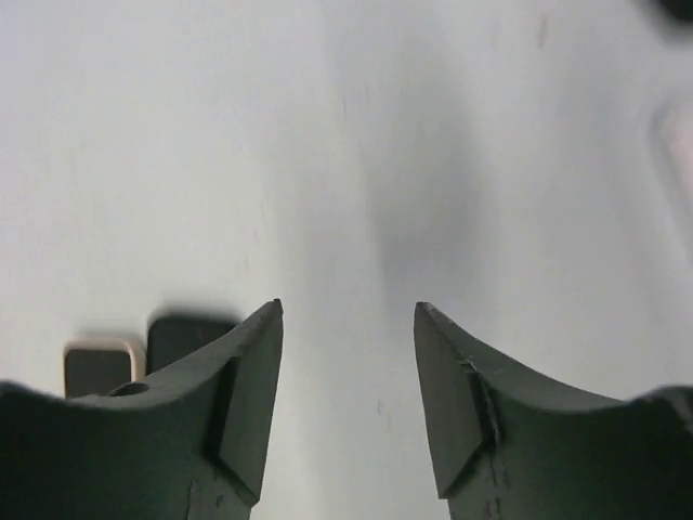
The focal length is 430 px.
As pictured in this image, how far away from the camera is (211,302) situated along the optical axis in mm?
276

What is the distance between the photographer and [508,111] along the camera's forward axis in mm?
207

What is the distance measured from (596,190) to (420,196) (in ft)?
0.269

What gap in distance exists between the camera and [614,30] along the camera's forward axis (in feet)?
0.624

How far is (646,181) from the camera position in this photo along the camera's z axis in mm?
186

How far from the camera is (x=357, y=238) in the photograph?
9.34 inches

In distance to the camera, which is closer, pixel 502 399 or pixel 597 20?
pixel 502 399

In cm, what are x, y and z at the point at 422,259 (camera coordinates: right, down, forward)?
(3.8, -0.2, 22.4)

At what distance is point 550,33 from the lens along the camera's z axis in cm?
20.0

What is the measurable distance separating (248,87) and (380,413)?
0.693 feet

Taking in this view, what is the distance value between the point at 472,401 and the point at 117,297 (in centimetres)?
29.9

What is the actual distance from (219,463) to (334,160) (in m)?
0.188

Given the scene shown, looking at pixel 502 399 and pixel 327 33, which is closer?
pixel 502 399

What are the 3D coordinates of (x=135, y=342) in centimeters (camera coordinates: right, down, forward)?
(-15.4, 5.7, 30.1)

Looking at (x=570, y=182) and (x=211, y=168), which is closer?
(x=570, y=182)

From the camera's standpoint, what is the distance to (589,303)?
19.5 cm

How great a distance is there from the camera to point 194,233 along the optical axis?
0.923 ft

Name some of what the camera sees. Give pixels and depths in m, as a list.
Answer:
- case (101, 367): 0.305 m
